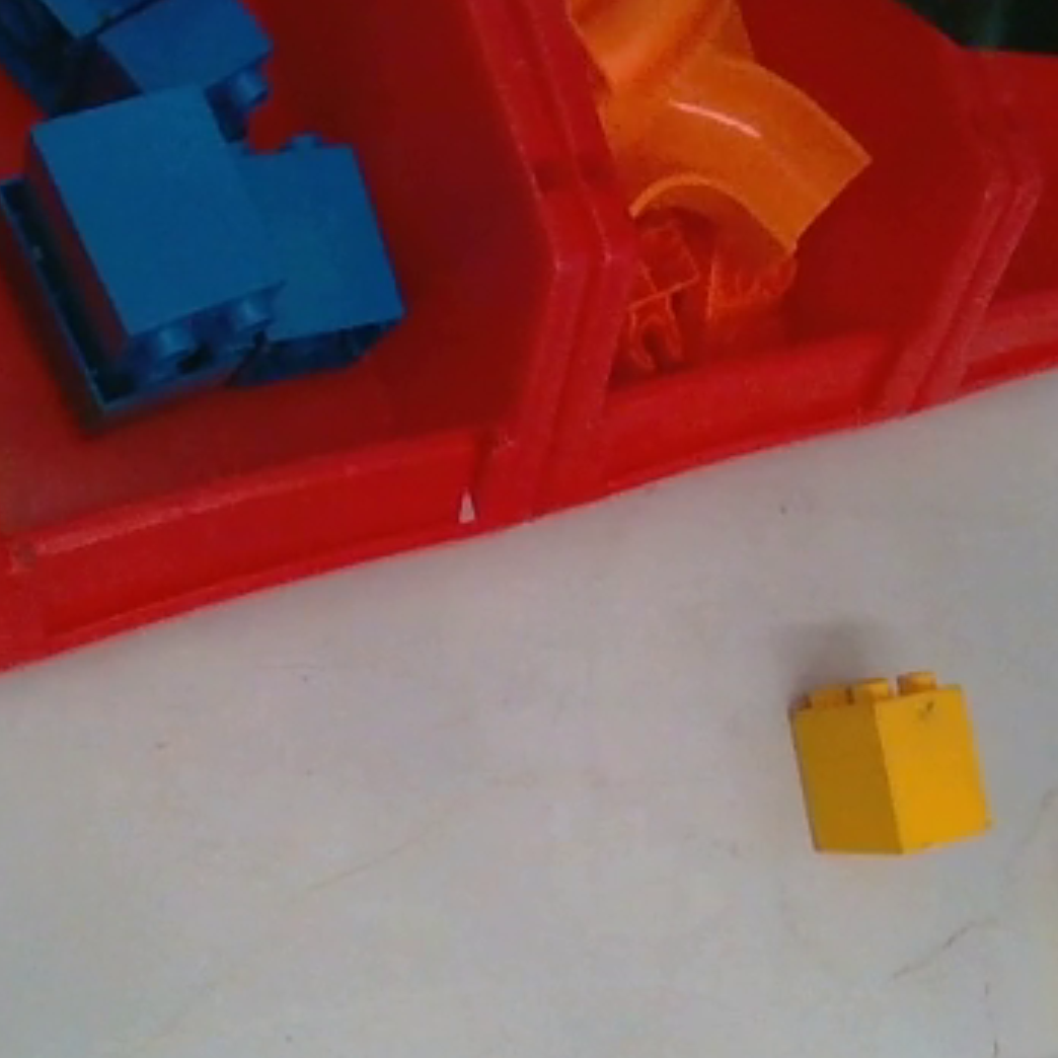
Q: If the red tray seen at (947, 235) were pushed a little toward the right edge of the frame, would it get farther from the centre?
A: yes
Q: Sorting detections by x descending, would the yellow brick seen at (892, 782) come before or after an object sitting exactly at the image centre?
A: before
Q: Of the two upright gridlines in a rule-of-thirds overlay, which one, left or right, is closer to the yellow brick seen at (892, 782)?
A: right
